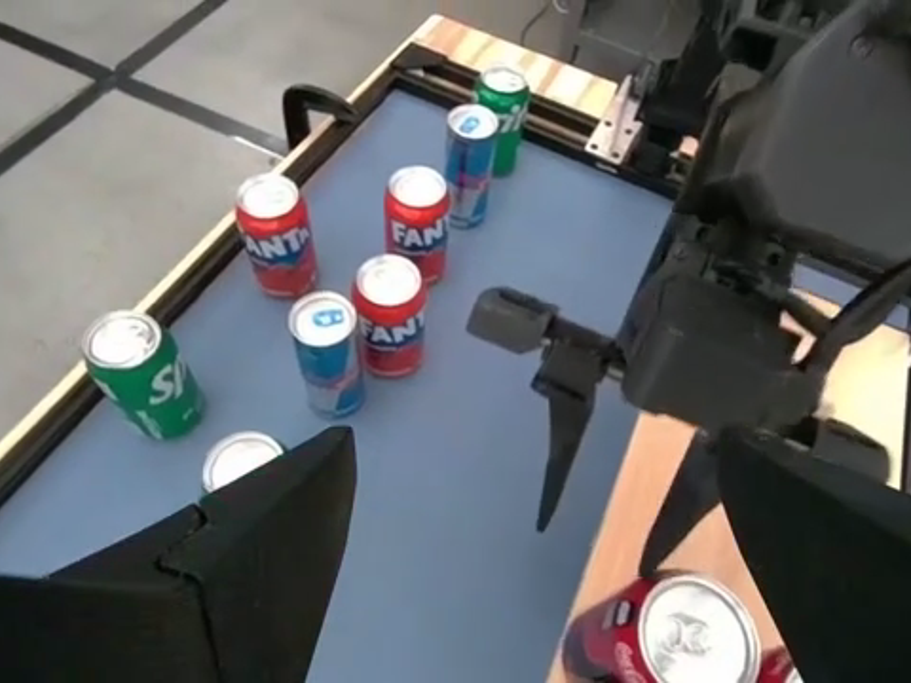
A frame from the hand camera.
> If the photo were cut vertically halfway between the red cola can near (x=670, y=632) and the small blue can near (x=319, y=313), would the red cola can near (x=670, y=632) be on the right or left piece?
Right
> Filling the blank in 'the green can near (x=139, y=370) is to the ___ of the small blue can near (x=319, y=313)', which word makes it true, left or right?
Left
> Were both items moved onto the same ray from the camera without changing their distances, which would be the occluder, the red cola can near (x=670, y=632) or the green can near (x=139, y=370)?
The red cola can
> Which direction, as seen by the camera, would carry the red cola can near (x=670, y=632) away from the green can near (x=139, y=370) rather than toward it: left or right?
Right
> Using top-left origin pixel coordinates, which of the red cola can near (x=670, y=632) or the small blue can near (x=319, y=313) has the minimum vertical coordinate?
The small blue can
